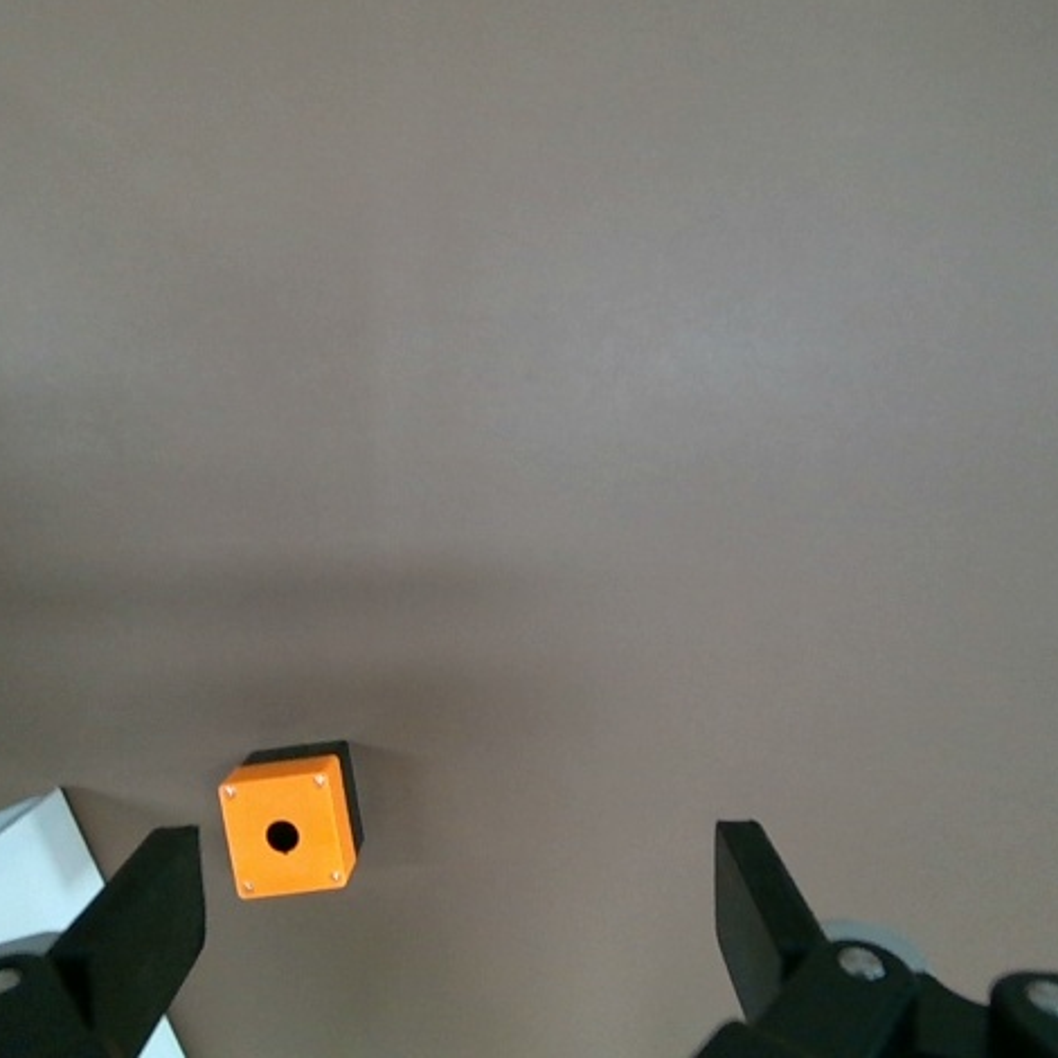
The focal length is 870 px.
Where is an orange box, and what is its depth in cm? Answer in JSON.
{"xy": [289, 800], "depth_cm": 55.9}
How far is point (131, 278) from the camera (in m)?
0.591
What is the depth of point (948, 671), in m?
0.601
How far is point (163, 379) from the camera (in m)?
0.597
